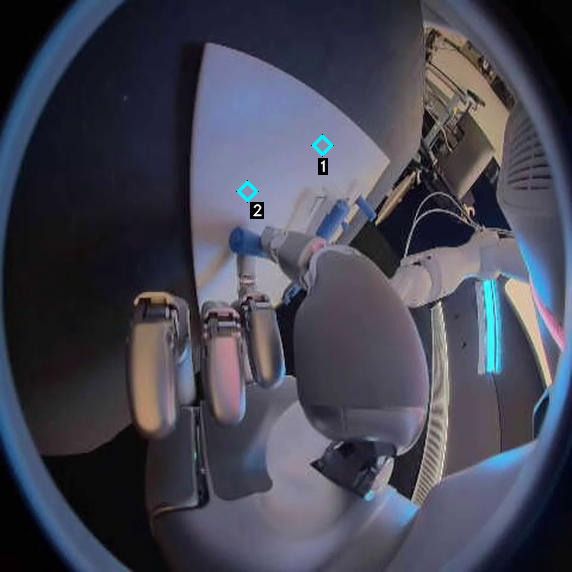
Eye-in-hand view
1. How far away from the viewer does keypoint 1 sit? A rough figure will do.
11 cm
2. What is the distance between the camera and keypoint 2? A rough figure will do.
10 cm
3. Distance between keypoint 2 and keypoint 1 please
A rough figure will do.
7 cm
